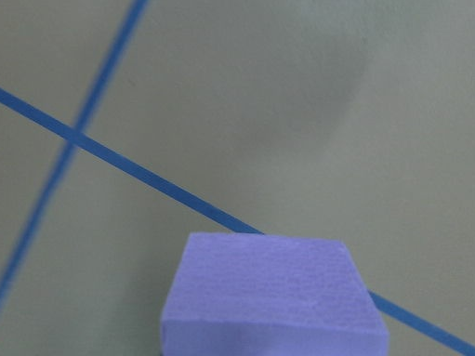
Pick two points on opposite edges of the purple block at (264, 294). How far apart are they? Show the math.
Actual span: about 5.9 cm
Edge pixels: (169, 294), (368, 294)
Span in the image = 368 - 169 = 199 px
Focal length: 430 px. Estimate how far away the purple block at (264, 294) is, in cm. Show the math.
Distance = focal length * actual span / span in the image = 430 * 5.9 / 199 = 12.7 cm
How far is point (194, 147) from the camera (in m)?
0.308
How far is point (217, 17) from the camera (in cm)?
29.8
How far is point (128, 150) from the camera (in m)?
0.310
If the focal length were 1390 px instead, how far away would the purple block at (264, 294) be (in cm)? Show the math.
Distance = focal length * actual span / span in the image = 1390 * 5.9 / 199 = 41.2 cm
